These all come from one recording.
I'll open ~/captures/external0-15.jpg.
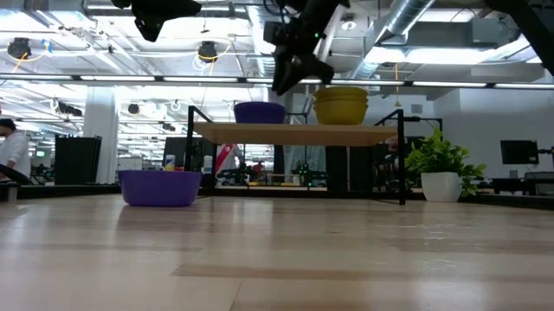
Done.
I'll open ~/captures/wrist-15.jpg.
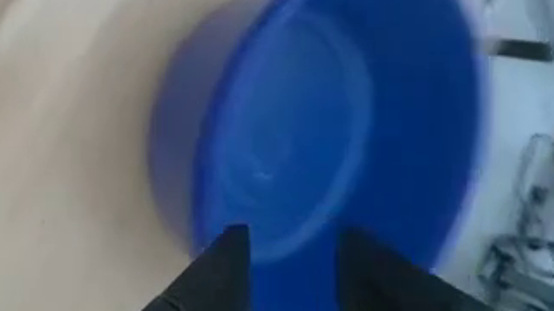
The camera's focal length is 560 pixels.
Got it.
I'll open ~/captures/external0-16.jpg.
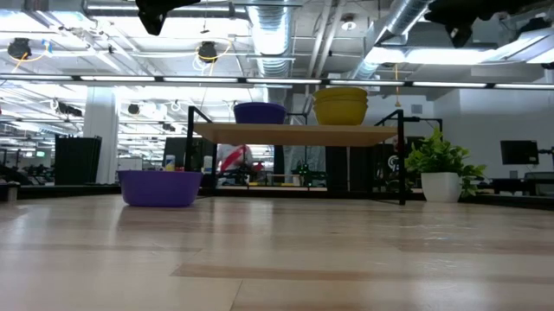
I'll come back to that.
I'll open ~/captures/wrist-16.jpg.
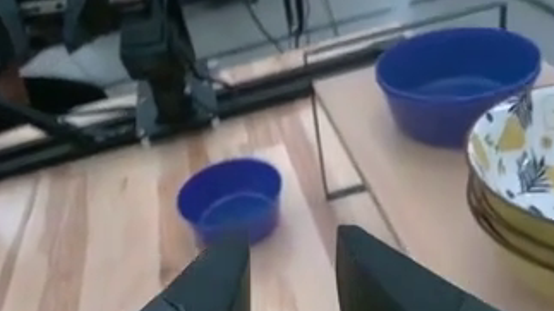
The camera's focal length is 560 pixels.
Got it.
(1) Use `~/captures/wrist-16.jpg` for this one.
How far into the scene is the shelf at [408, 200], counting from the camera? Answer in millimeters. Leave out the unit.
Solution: 388
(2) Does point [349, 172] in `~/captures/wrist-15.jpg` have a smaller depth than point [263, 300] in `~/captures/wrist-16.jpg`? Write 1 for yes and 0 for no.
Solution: 1
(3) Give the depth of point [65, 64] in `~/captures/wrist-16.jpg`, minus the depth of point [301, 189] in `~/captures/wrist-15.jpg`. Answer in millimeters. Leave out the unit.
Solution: 982
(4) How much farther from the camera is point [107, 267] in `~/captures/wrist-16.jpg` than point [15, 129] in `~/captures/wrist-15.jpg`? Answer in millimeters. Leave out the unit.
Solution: 478
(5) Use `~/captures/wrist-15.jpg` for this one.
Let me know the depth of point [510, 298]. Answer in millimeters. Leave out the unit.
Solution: 2516
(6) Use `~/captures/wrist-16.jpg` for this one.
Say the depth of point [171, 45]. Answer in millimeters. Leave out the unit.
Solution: 764
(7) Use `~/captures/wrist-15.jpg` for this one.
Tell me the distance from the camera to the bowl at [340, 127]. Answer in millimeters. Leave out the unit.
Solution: 217
